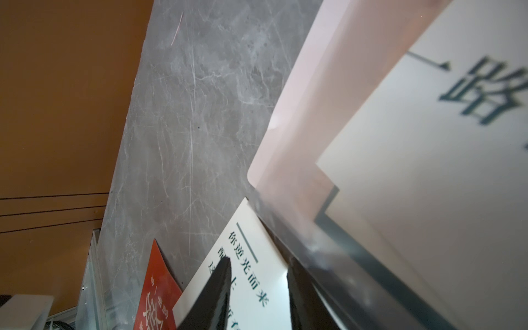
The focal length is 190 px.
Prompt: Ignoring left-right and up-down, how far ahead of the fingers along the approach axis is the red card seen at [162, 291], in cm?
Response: 5.4 cm.

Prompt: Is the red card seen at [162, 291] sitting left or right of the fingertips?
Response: Left.

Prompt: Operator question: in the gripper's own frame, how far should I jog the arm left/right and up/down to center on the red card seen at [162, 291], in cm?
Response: 10.2 cm to the left, then 11.4 cm down.

